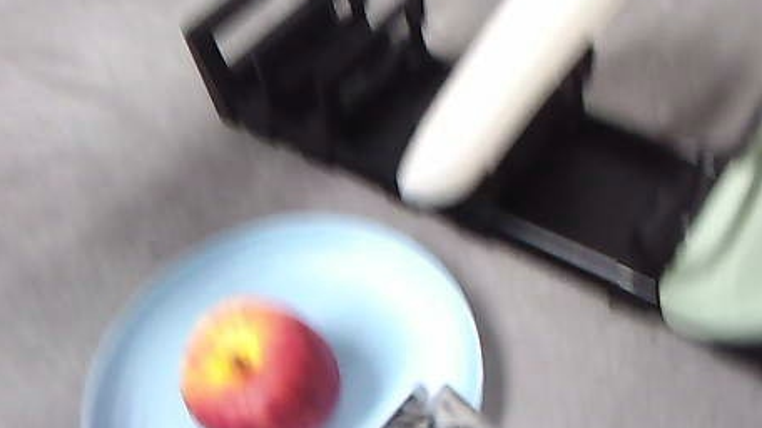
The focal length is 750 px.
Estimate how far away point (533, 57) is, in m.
0.31
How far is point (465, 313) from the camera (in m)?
0.40
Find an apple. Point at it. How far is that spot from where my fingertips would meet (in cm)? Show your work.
Where the fingertips would meet: pixel (432, 410), depth: about 13.4 cm
Apple: pixel (261, 380), depth: about 32.8 cm
Ahead = object depth - fingertip depth = 32.8 - 13.4 = 19.4 cm
Right of the fingertips: about -7.4 cm
Down from the fingertips: about 2.4 cm
Straight-line distance = sqrt(ahead^2 + right^2 + down^2) = sqrt(19.4^2 + (-7.4)^2 + 2.4^2) = 20.9 cm
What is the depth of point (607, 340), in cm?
40.7
